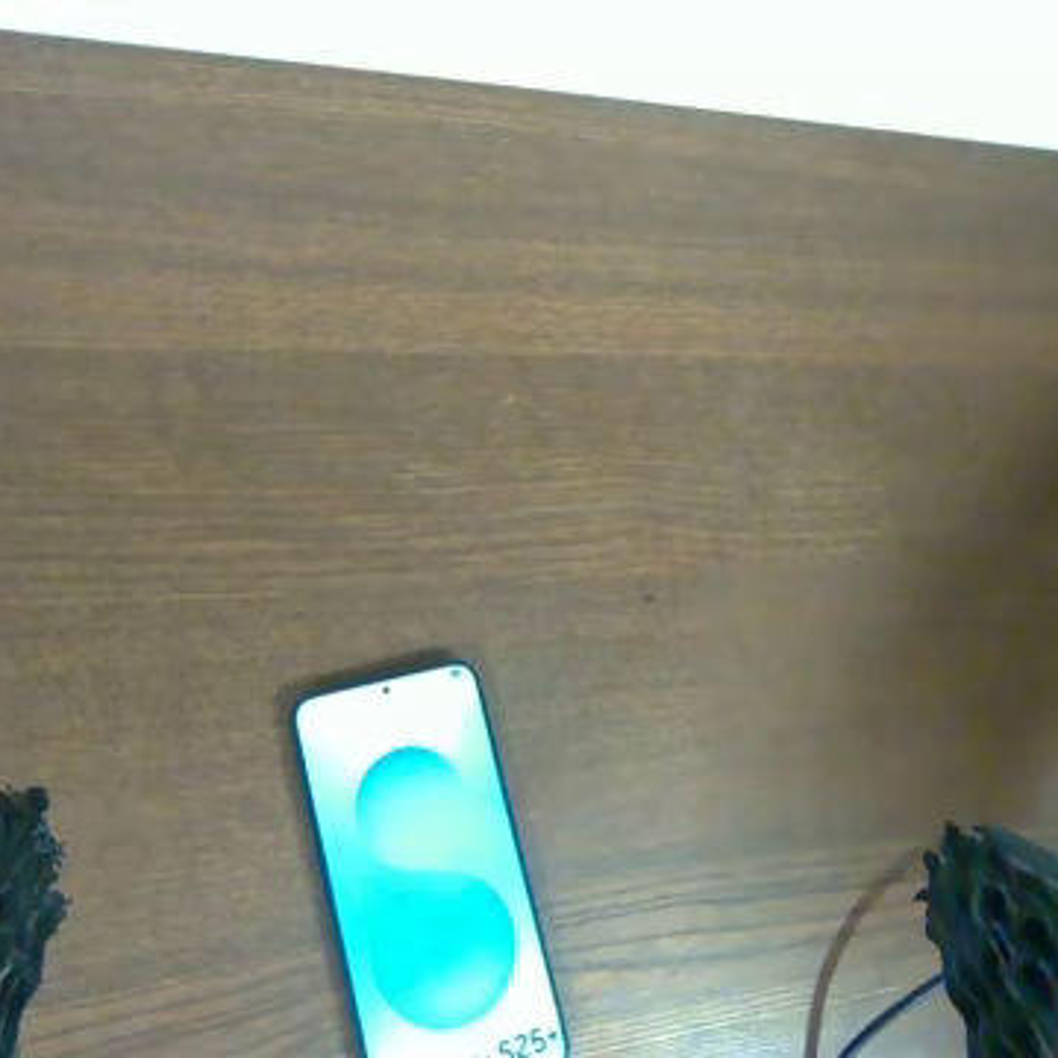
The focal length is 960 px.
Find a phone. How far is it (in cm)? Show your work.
Pixel: (421, 850)
Edge pixels: (330, 901), (521, 856)
Size in the image = √((521 − 330)² + (901 − 856)²) = 196 px
Real size ≈ 7.5 cm
Distance = focal length × real size / size in the image = 960 × 7.5 / 196 = 36.7 cm
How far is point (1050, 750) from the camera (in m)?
0.473
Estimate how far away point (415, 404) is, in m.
0.421
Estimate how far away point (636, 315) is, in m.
0.468
